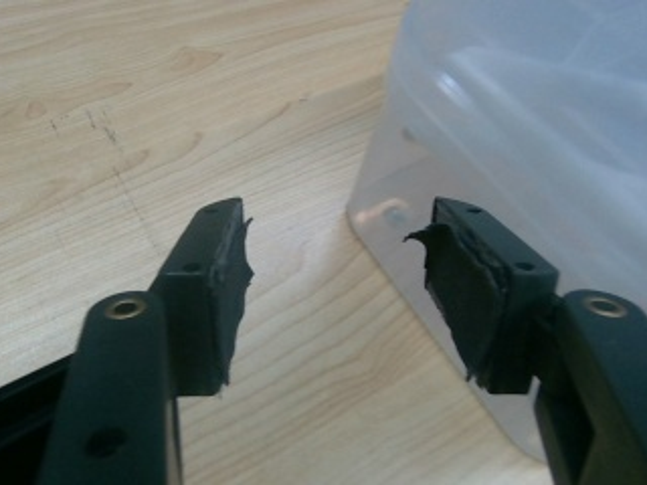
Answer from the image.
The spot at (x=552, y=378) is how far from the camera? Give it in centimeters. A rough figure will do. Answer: 8 cm
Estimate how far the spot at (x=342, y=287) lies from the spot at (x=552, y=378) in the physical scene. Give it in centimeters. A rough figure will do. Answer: 16 cm
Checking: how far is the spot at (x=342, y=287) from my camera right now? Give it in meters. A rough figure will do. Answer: 0.23 m
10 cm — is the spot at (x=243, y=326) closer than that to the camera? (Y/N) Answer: N
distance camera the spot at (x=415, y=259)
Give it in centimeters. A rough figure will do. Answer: 21 cm
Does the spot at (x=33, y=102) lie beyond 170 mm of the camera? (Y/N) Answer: Y
